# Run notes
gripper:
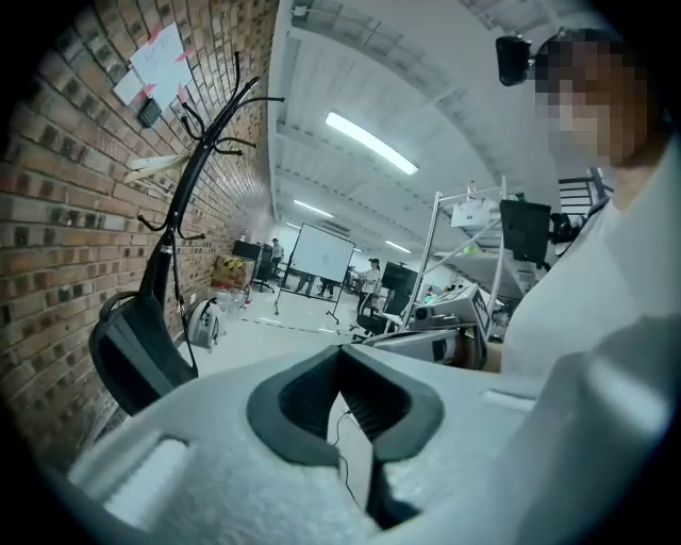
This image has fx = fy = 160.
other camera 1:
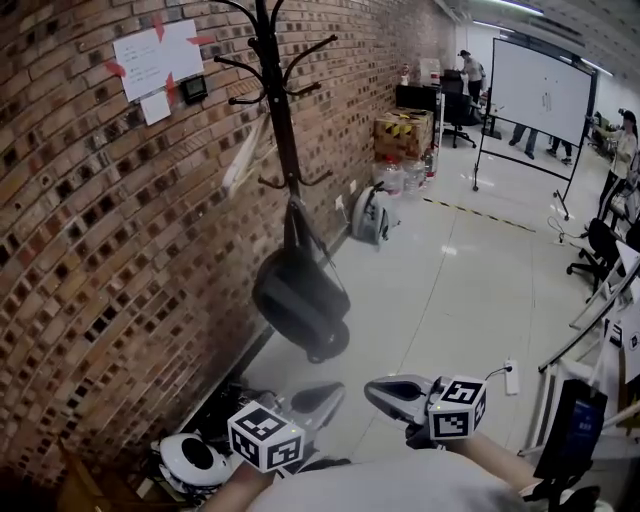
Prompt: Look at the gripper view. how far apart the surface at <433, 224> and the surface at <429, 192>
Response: About 5.9 feet, straight-line.

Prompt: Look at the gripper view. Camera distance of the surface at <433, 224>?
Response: 3.9 feet, roughly.

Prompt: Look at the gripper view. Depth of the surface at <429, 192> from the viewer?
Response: The camera is 8.1 feet from the surface at <429, 192>.

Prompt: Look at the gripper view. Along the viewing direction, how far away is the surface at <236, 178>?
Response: 4.4 feet.

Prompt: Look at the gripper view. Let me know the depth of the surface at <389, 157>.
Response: About 5.0 feet from the camera.

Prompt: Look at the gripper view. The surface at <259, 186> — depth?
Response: I'd estimate 7.6 feet.

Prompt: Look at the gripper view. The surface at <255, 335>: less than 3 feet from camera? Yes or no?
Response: No

